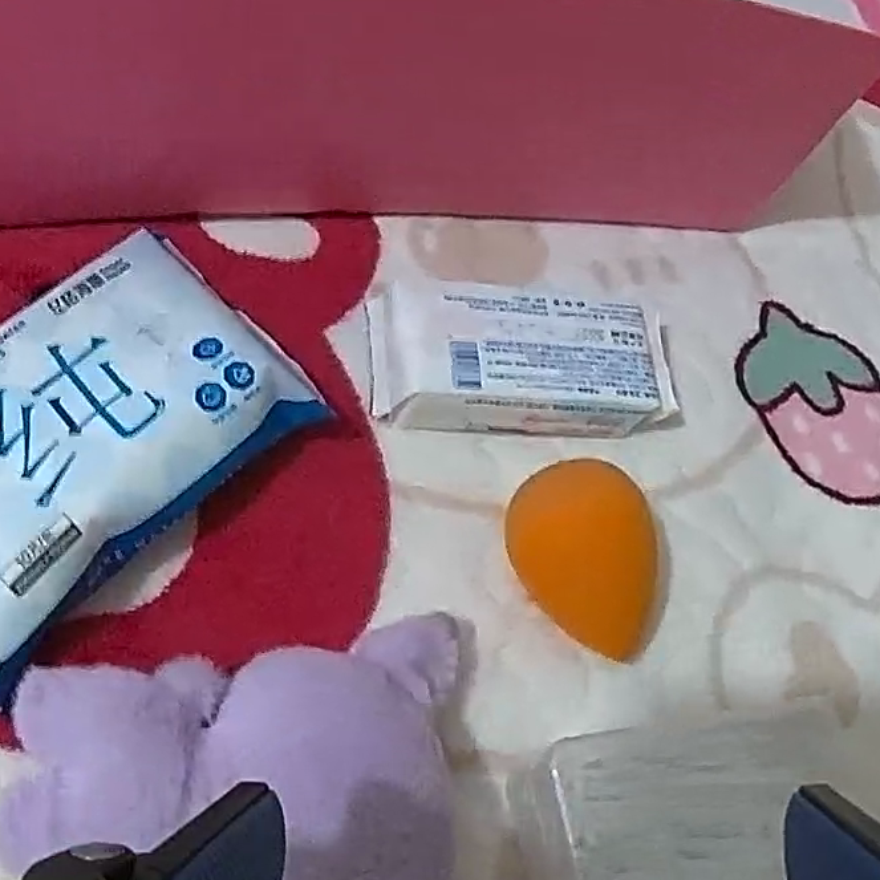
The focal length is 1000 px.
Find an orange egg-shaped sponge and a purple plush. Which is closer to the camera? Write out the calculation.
Orange egg-shaped sponge: pixel (591, 552), depth ≈ 24.9 cm
Purple plush: pixel (317, 799), depth ≈ 19.5 cm
Compare the depths: 19.5 < 24.9
Answer: purple plush
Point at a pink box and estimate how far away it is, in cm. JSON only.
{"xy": [384, 68], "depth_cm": 23.5}
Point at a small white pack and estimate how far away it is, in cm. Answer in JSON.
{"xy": [522, 360], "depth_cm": 27.8}
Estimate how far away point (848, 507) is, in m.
0.321
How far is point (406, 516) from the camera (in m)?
0.269
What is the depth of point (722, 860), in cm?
23.1
